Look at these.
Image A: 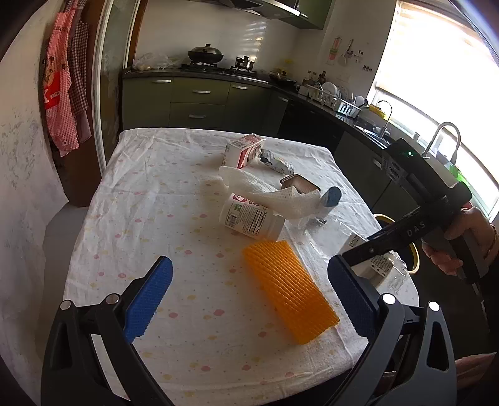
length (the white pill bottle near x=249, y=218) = 8.2 cm
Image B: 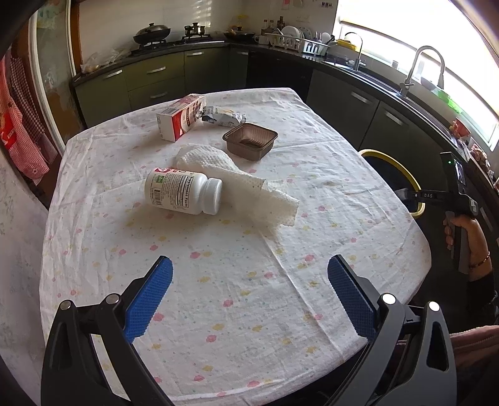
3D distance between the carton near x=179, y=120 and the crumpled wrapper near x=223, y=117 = 8.0 cm
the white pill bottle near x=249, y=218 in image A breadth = 4.4 cm
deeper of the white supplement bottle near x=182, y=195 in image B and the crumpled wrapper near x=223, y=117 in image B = the crumpled wrapper
